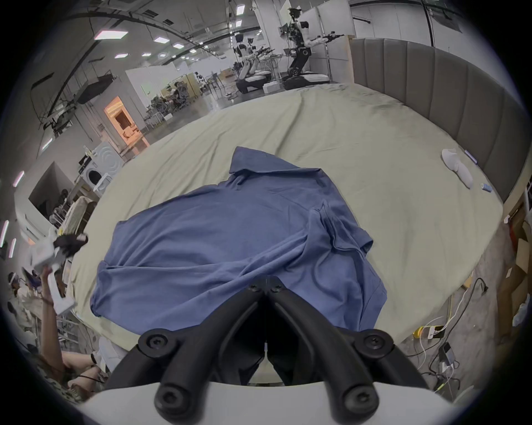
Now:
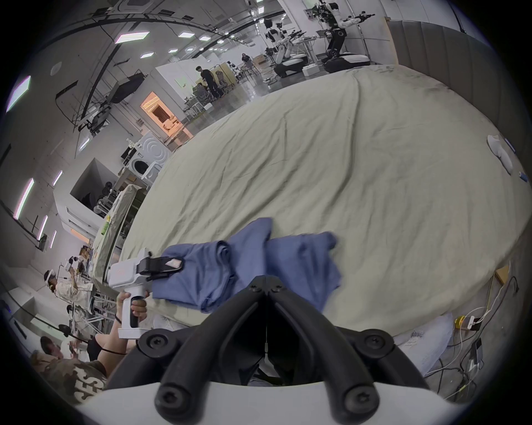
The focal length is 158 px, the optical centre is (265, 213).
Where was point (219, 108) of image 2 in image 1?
[178, 120]
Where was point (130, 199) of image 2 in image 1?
[81, 213]
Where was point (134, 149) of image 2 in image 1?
[89, 158]
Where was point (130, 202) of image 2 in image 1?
[81, 215]
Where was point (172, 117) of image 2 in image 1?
[133, 125]
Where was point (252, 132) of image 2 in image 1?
[186, 153]
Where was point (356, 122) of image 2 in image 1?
[283, 145]
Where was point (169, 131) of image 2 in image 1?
[128, 139]
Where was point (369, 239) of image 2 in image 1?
hidden
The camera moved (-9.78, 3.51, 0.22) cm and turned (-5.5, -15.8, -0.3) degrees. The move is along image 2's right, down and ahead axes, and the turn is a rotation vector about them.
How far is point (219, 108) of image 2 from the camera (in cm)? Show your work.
Same point in image 1: (178, 120)
Lens distortion: too large to triangulate
Depth by eye ≈ 376.4 cm
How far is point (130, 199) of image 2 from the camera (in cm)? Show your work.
Same point in image 1: (81, 213)
Lens distortion: too large to triangulate
Depth by eye ≈ 138.3 cm
